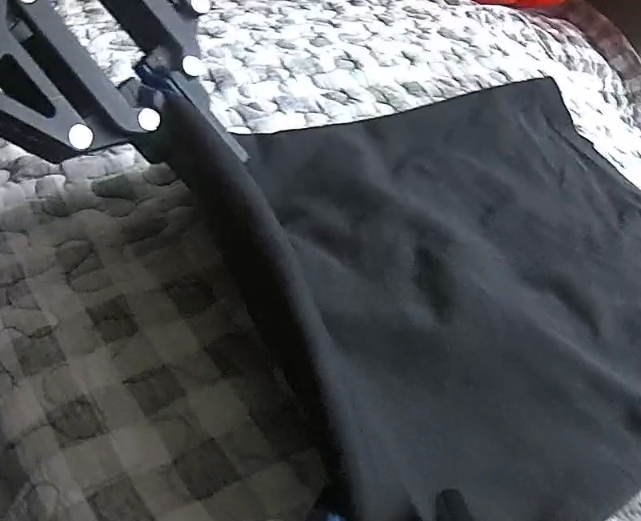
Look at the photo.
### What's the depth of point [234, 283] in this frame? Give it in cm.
24.7

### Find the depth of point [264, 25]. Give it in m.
0.435

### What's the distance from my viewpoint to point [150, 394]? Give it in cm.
20.3

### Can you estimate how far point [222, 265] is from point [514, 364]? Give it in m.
0.129

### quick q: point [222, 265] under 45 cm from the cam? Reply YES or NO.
YES

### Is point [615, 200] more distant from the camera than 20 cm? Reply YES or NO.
YES

